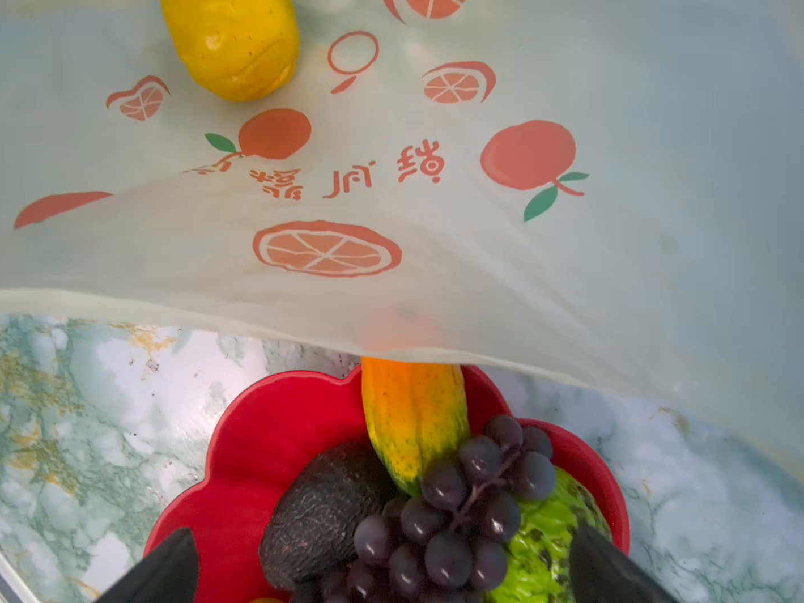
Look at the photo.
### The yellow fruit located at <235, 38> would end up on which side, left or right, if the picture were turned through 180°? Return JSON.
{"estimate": "right"}

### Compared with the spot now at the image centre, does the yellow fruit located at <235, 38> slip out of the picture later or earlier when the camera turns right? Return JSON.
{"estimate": "earlier"}

